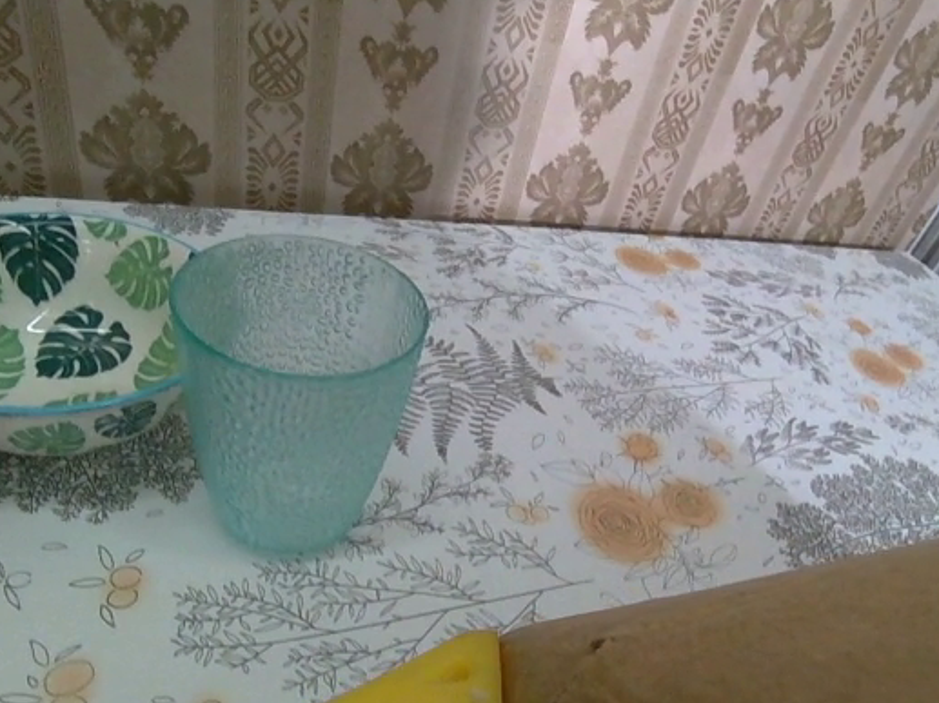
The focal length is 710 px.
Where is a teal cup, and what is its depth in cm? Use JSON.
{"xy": [298, 329], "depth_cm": 26.3}
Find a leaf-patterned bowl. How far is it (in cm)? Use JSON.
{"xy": [44, 315], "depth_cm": 29.6}
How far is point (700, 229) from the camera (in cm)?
60.1
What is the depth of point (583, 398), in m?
0.38
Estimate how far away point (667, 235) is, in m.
0.57
